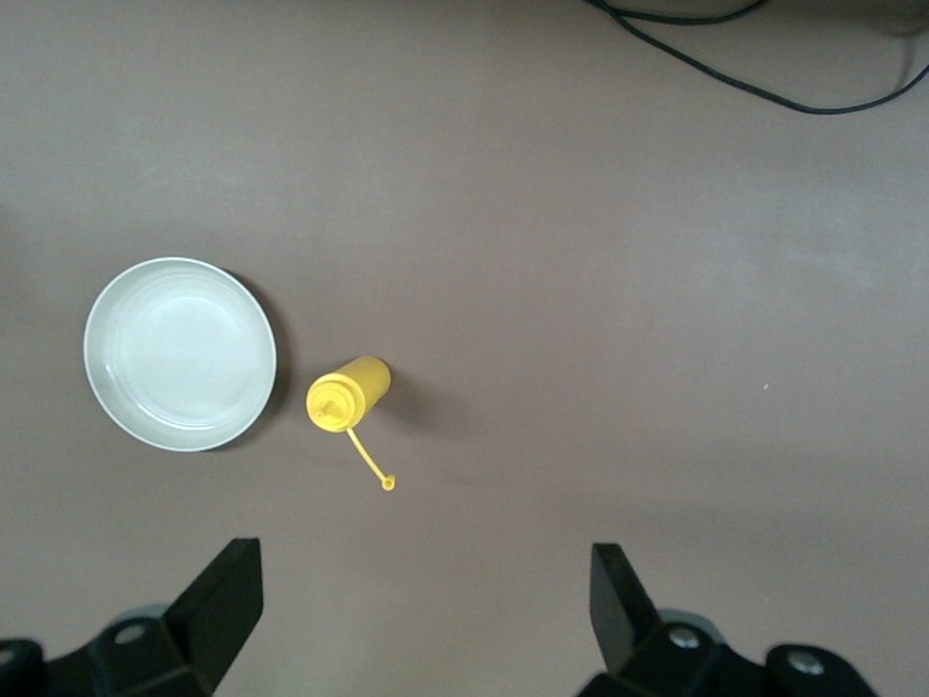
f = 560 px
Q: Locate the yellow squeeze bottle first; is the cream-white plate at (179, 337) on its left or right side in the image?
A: left
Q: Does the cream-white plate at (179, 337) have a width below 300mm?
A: yes
